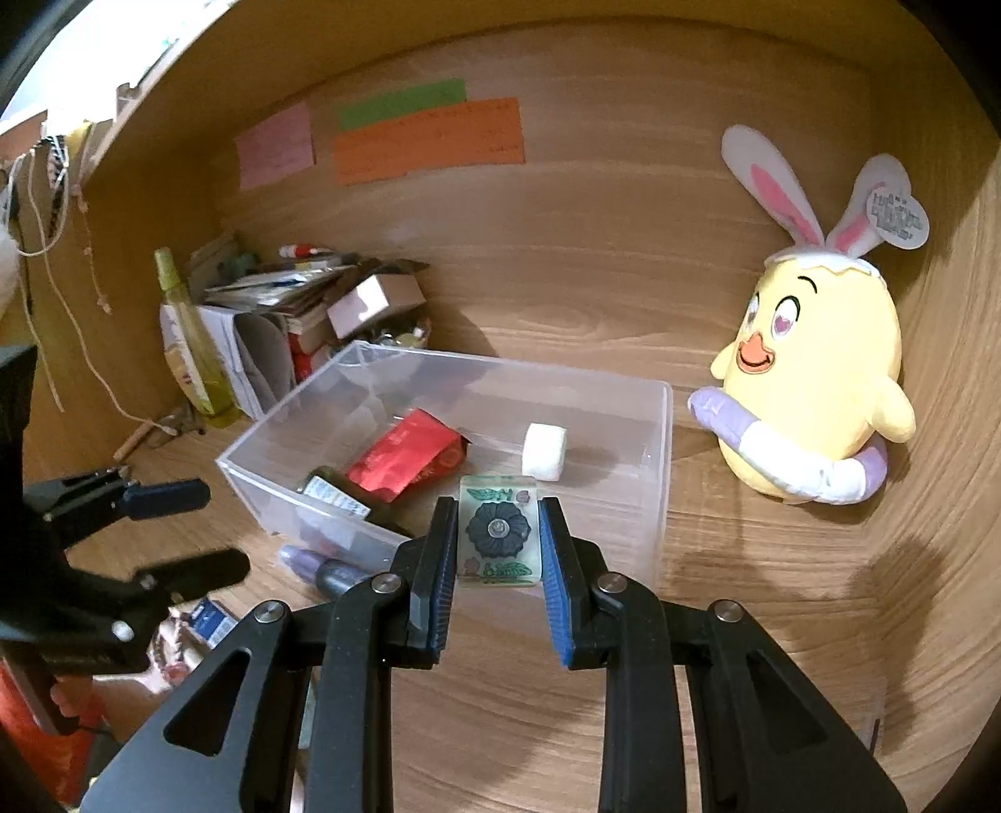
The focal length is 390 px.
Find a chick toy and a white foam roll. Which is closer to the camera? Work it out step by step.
Chick toy: at (804, 410), depth ≈ 16.9 cm
White foam roll: at (543, 449), depth ≈ 25.5 cm
Depths: 16.9 < 25.5
Closer: chick toy
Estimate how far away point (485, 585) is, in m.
0.109
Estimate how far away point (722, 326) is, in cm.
30.4
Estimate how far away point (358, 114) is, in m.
0.288
